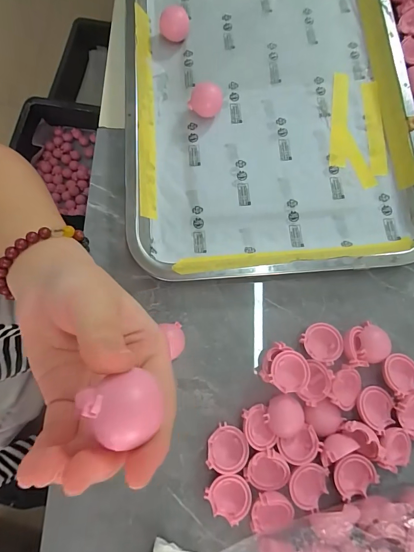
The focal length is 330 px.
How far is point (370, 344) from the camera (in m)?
0.252
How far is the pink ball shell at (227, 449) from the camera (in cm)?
24.5
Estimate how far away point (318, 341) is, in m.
0.255
